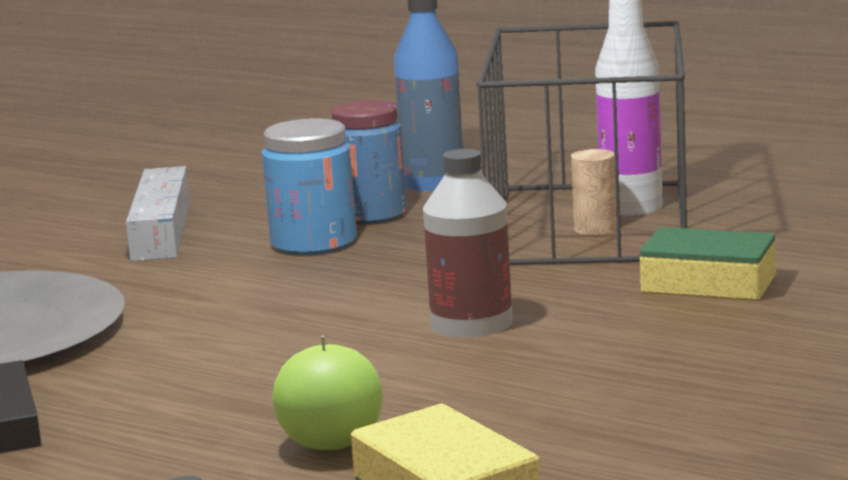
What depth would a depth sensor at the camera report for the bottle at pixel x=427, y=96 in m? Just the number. 1.86
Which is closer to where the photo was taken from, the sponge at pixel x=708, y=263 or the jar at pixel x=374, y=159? sponge
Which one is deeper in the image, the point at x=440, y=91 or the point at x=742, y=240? point at x=440, y=91
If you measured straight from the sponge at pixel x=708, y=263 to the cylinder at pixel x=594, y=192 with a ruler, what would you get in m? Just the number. 0.21
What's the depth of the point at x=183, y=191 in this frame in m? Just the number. 1.85
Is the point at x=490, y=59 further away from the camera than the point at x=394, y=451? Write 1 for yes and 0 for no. 1
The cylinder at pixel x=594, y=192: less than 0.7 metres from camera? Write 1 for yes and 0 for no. 0
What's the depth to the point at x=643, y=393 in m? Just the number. 1.35
